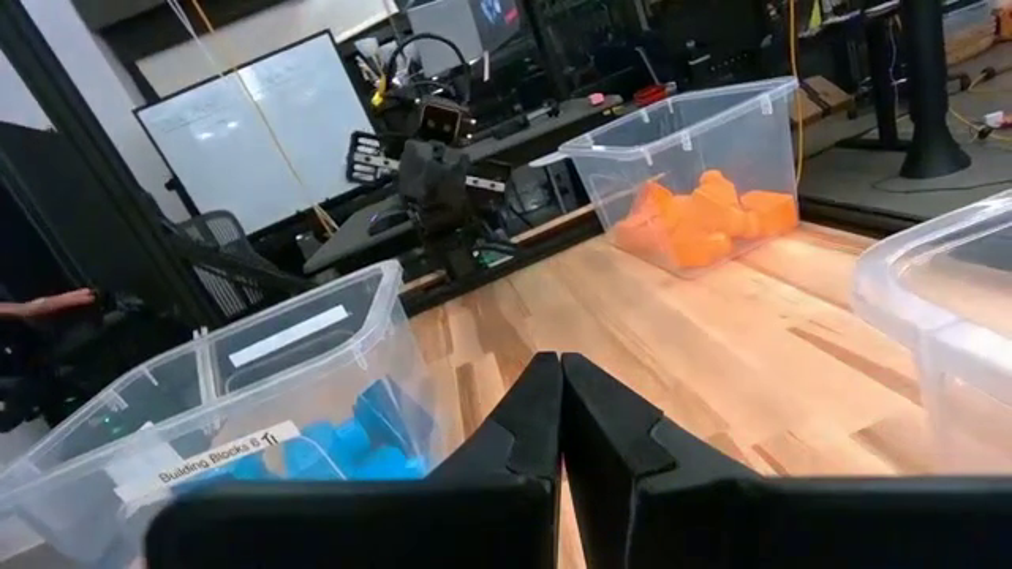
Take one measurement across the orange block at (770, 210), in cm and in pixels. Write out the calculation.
Actual size ≈ 4.9 cm
Opposite edges: (767, 191), (775, 235)
Size in the image = √((775 - 767)² + (235 - 191)²) = 45 px
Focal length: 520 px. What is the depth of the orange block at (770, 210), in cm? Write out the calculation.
Distance = focal length × actual size / size in the image = 520 × 4.9 / 45 = 56.6 cm
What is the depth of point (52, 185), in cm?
234.8
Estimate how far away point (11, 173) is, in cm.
216.2
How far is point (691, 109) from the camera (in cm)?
66.7
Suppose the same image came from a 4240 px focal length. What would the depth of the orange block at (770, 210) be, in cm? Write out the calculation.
Distance = focal length × actual size / size in the image = 4240 × 4.9 / 45 = 461.7 cm
